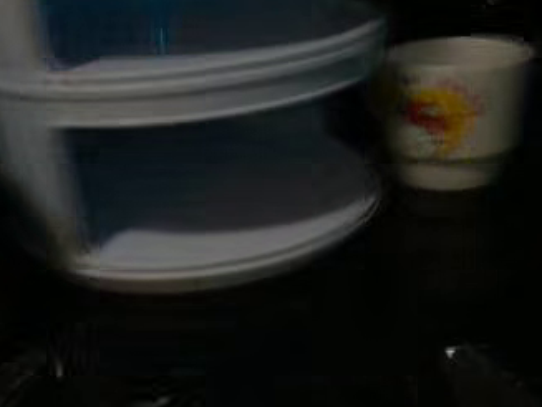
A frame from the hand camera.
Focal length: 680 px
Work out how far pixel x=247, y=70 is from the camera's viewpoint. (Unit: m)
0.317 m
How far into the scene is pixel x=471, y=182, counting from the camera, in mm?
450 mm
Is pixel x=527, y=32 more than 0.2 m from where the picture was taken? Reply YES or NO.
YES
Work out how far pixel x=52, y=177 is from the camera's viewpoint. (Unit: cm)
33.9 cm
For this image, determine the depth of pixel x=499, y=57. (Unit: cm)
45.3 cm
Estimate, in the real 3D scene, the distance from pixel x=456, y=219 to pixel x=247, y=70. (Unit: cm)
17.5 cm
